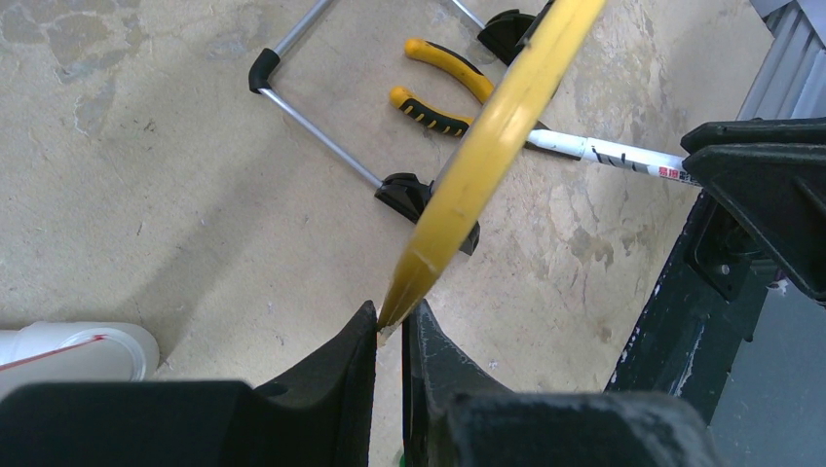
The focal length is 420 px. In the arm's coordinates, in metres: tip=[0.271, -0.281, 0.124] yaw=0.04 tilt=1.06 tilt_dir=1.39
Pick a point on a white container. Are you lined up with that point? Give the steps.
White container: pixel (53, 350)
Where the gripper would land if lowered straight down: (335, 306)
Offset right in the picture ~ -0.128 m
Offset up in the picture ~ -0.021 m
Picture right, in the arm's axes = (cos(yaw), sin(yaw)) = (cos(0.04), sin(0.04)) = (0.999, 0.040)
Picture up, in the arm's axes = (-sin(yaw), cos(yaw)) = (-0.040, 0.999)
Move = offset right * picture right + offset up * picture up = -0.128 * (0.999, 0.040) + (-0.021) * (-0.040, 0.999) = (-0.127, -0.026) m
Target = tip + move = (0.271, -0.281) + (-0.127, -0.026) = (0.144, -0.307) m
Distance to move = sqrt((-0.127)**2 + (-0.026)**2) = 0.130 m
Lined up (within 0.02 m)? 0.130 >= 0.02, so no
